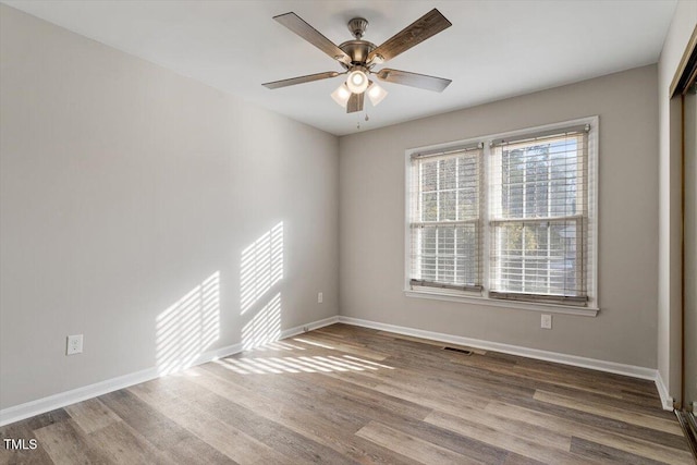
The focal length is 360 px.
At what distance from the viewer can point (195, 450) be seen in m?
1.94

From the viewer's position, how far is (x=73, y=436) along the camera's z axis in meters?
2.08

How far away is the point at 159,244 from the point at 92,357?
93 centimetres

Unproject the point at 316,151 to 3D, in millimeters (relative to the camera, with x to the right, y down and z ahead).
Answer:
(-411, -1030, 4605)

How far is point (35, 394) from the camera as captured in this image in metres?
2.32

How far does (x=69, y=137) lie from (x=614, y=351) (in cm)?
453

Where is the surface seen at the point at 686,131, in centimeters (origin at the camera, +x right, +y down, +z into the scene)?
(217, -65, 231)

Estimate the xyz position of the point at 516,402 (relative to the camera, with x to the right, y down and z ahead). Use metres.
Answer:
(1.17, 1.18, 2.51)

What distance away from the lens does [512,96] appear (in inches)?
140

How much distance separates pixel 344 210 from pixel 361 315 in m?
1.40

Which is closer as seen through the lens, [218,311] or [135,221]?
[135,221]

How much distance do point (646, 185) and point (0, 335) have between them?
4.70m

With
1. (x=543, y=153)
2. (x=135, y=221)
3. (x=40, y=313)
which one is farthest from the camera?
(x=543, y=153)

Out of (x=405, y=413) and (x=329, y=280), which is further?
(x=329, y=280)

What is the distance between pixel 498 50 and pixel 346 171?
8.21 ft

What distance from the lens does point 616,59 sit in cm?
284

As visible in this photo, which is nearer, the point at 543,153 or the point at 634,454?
the point at 634,454

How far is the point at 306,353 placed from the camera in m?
3.57

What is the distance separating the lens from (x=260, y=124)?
3.87m

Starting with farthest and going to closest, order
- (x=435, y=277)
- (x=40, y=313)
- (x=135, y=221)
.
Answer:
(x=435, y=277) → (x=135, y=221) → (x=40, y=313)

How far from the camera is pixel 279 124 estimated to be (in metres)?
4.09

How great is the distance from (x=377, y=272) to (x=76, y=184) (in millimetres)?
3163

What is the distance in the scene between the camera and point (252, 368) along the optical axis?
317cm
